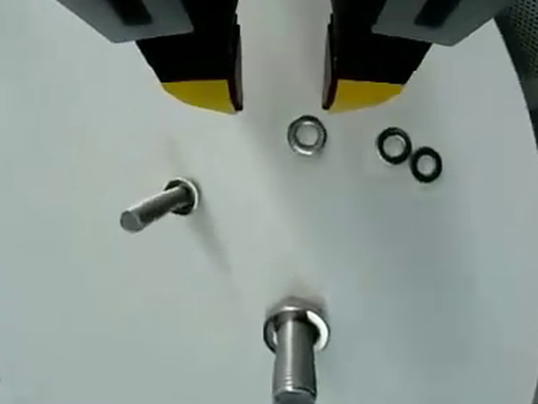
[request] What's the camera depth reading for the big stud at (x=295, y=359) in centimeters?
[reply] About 13.1 cm
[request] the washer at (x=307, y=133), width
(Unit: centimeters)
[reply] About 1.9 cm
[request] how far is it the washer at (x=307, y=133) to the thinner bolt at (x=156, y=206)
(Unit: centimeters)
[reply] About 7.9 cm
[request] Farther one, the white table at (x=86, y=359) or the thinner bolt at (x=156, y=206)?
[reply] The white table
